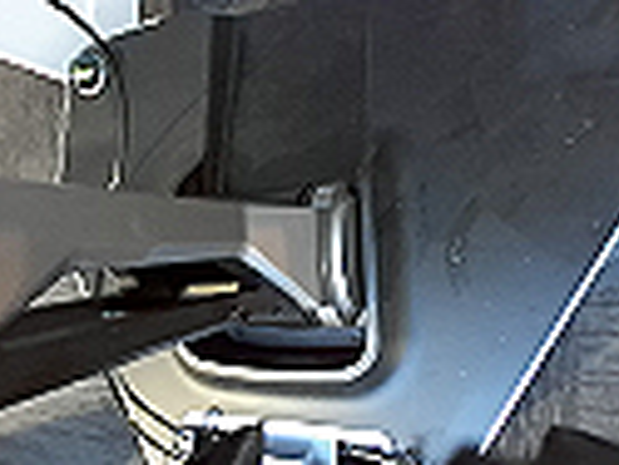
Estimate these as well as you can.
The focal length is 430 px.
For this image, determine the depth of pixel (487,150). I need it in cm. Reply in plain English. Pixel (487,150) sits 37.0 centimetres from the camera.
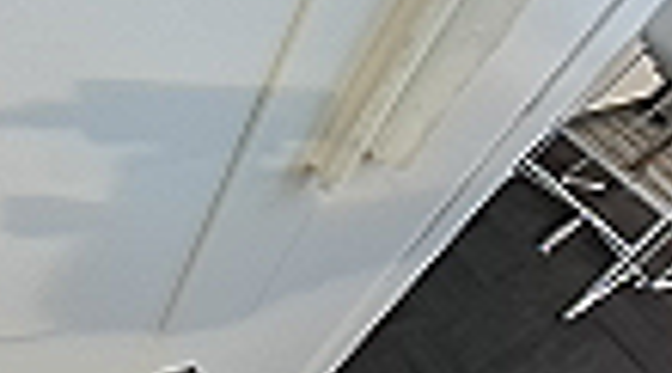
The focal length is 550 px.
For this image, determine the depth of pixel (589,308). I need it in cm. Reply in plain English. Pixel (589,308) sits 196.4 centimetres from the camera.
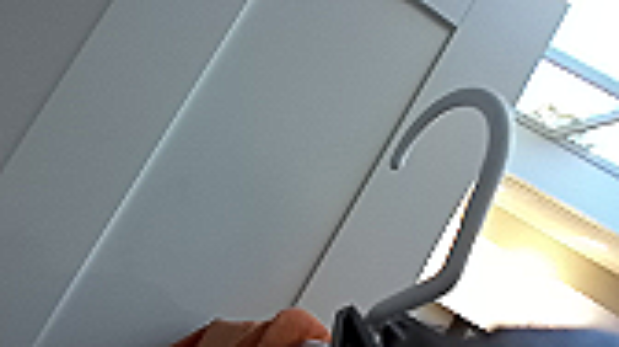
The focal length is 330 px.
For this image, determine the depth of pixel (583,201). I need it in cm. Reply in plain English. Pixel (583,201) sits 317.7 centimetres from the camera.
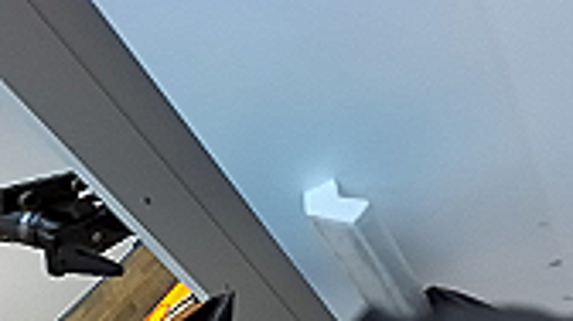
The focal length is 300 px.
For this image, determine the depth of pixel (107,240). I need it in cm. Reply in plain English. Pixel (107,240) sits 33.7 centimetres from the camera.
